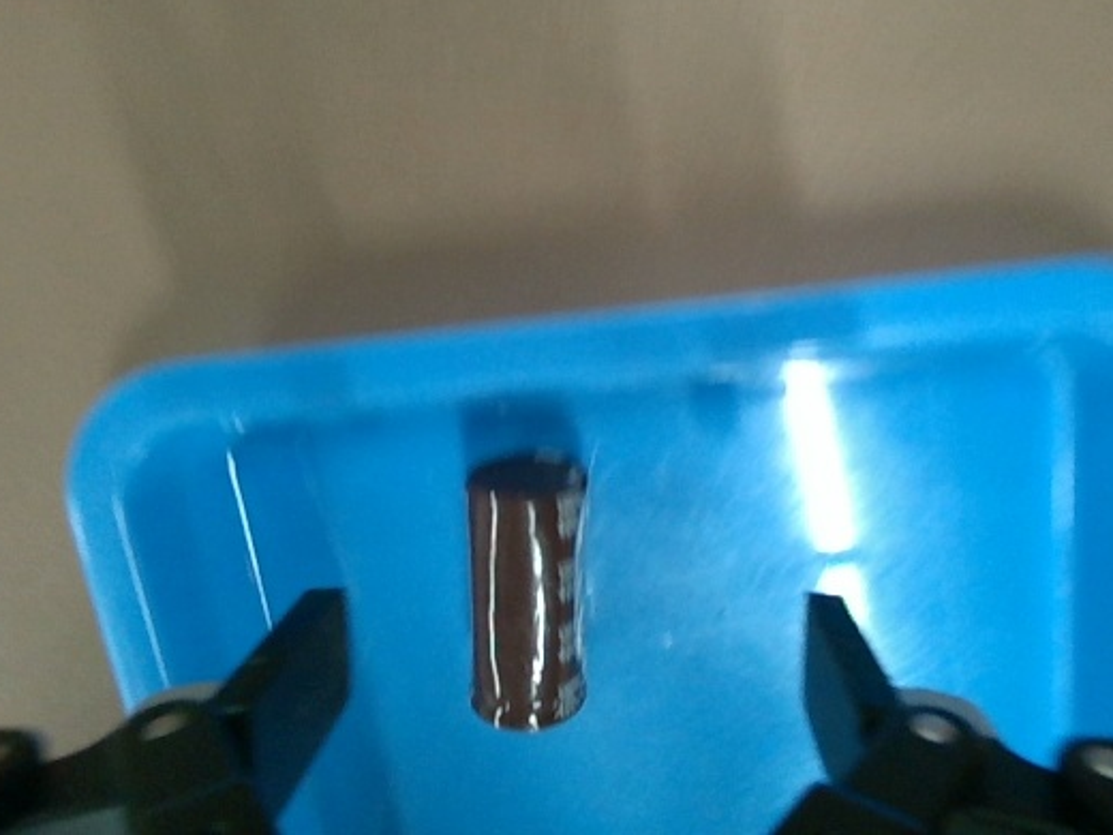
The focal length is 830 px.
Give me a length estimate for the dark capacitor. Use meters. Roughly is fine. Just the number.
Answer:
0.07
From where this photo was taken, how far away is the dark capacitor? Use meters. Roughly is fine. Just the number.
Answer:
0.19
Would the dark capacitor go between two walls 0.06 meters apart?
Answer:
Yes.
